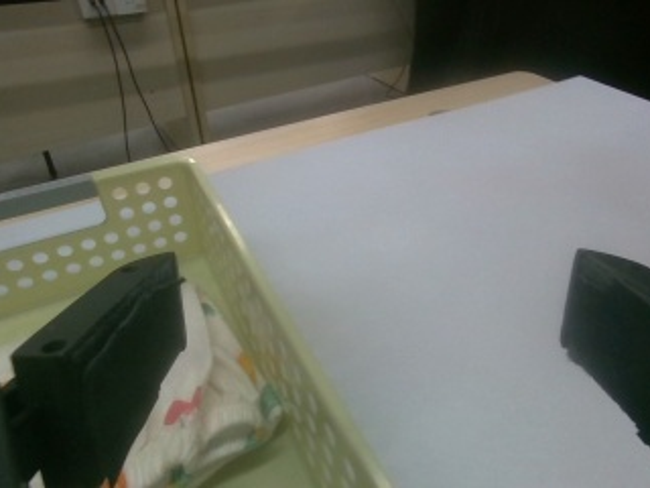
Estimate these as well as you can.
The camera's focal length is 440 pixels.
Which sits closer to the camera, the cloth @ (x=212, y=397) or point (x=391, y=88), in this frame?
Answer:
The cloth @ (x=212, y=397)
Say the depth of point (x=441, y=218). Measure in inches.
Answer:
15.4 in
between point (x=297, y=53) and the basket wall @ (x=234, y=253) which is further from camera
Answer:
Point (x=297, y=53)
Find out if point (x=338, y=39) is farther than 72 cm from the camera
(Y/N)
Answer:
Y
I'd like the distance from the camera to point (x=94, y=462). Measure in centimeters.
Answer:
6.4 cm
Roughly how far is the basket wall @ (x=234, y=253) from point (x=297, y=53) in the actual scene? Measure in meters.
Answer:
1.492 m
